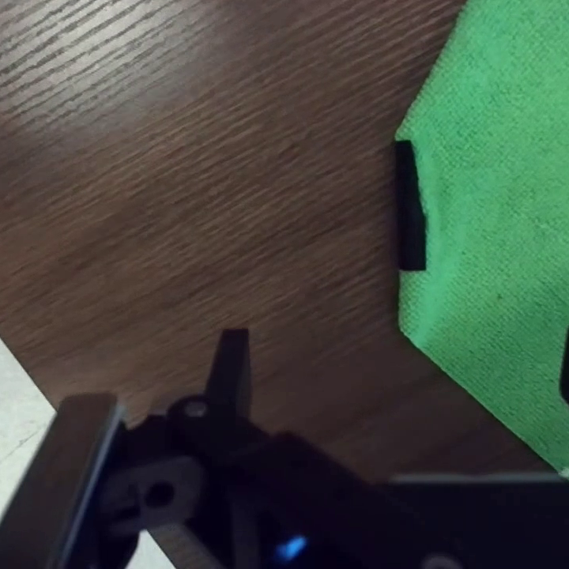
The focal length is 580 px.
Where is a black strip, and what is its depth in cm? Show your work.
Location: (411, 224)
Opposite edges: (408, 140), (412, 270)
Apparent size = sqrt((412 - 408)**2 + (270 - 140)**2) = 130 px
Real size ~ 5.2 cm
Distance from the camera = focal length * real size / apparent size = 580 * 5.2 / 130 = 23.2 cm
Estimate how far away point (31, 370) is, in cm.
25.3
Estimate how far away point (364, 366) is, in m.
0.26
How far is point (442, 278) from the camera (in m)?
0.24
